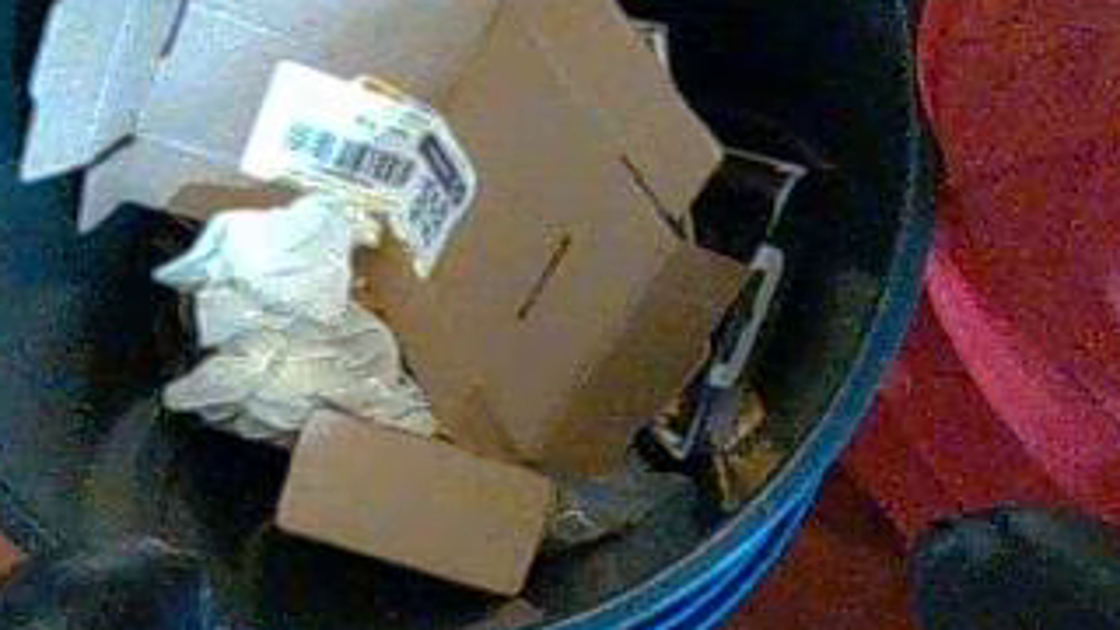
How wide do my fingers need to spread to hold the cardboard box at (397, 498)? Give it in centimeters.
Probably around 3.9 cm.
Any idea how far the dark bin at (8, 323) is from the cardboard box at (397, 498)? Give it in centimeters.
Estimated: 13.1 cm.
What is the length of the cardboard box at (397, 498) at its widest or tallest, whichever is longer? Give it in centimeters.
around 8.1 cm
Looking at this photo, what's the depth of the cardboard box at (397, 498)? Give it in centimeters.
It's about 44.5 cm away.
